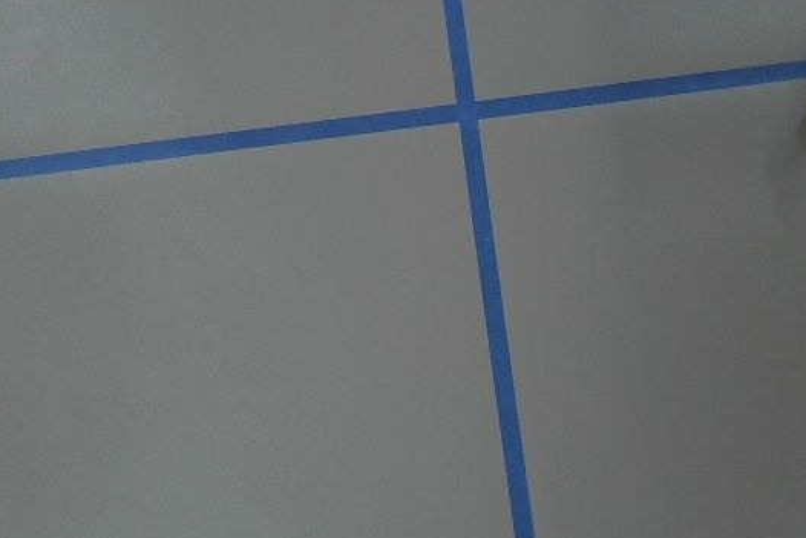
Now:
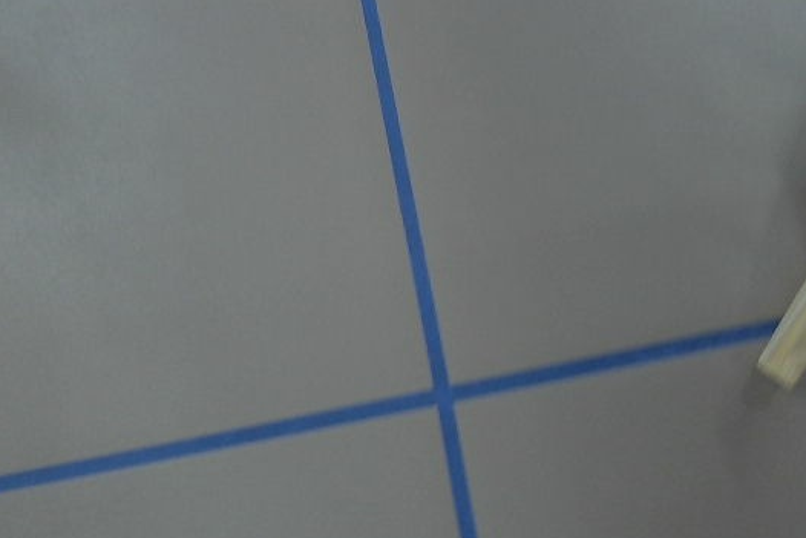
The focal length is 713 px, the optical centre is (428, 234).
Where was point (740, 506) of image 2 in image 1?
[782, 246]
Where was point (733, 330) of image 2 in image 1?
[793, 62]
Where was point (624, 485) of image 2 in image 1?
[659, 217]
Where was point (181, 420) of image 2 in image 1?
[162, 120]
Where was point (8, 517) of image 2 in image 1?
out of view
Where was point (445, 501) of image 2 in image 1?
[461, 224]
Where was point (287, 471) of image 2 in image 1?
[284, 182]
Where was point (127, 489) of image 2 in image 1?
[96, 193]
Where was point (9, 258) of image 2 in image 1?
out of view
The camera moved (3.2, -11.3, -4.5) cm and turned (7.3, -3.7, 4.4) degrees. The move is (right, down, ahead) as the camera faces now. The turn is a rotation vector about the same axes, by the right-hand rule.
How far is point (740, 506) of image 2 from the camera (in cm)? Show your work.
Match in image 1: (782, 246)
Lens distortion: small
Without the rotation = (782, 246) rotated by (-7.3, 3.7, -4.4) degrees = (848, 309)
Disparity in y = 309 − 506 = -197 px
Pixels from centre = 309 − 234 = 75 px
Depth = (focal length × move down − pixels from centre × move ahead) ÷ disparity = (713 × (-11.3) − 75 × (-4.5)) ÷ (-197) = (-8056.9 − (-337.5)) ÷ (-197) = -7719.4 ÷ (-197) = 39.2 cm
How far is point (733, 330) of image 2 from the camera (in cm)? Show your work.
Match in image 1: (793, 62)
Lens distortion: small
Without the rotation = (793, 62) rotated by (-7.3, 3.7, -4.4) degrees = (832, 122)
Disparity in y = 122 − 330 = -208 px
Pixels from centre = 122 − 234 = -112 px
Depth = (focal length × move down − pixels from centre × move ahead) ÷ disparity = (713 × (-11.3) − (-112) × (-4.5)) ÷ (-208) = (-8056.9 − 504) ÷ (-208) = -8560.9 ÷ (-208) = 41.2 cm
